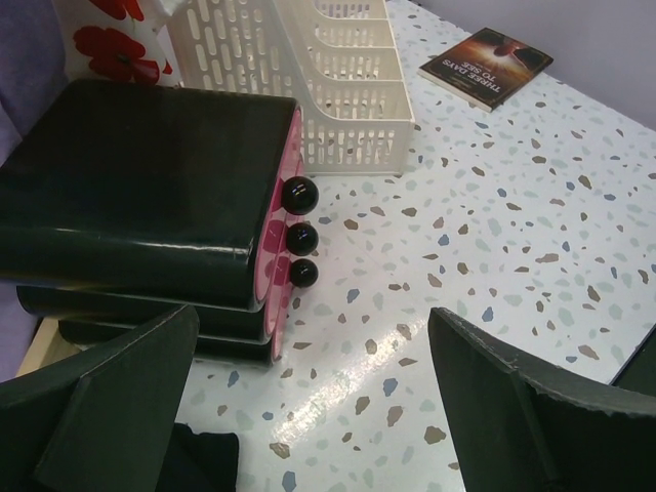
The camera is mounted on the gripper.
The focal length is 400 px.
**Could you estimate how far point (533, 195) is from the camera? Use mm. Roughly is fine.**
528 mm

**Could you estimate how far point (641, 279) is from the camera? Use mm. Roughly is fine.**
457 mm

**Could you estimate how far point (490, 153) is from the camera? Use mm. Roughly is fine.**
571 mm

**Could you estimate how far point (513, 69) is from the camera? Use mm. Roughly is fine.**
681 mm

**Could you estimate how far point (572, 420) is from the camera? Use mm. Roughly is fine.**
61 mm

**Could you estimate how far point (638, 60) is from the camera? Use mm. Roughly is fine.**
626 mm

